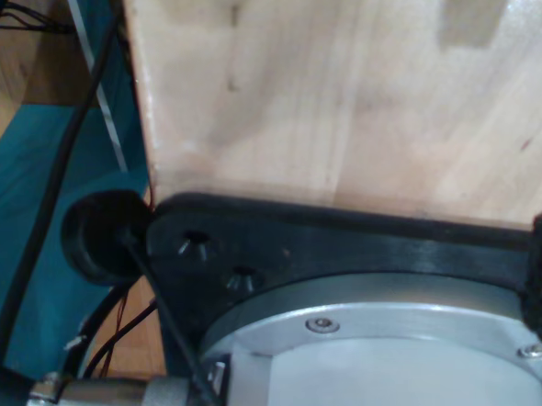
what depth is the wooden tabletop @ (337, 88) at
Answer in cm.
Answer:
The wooden tabletop @ (337, 88) sits about 10.2cm away.
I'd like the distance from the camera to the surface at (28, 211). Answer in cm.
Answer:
88.4cm from the camera.
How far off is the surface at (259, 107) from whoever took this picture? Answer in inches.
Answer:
The camera is 4.2in from the surface at (259, 107).
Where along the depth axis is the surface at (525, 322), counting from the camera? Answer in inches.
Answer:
Somewhere near 5.0in.
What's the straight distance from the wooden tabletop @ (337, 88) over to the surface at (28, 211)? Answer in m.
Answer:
Just about 0.876m.
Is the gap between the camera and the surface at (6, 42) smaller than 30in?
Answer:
nope
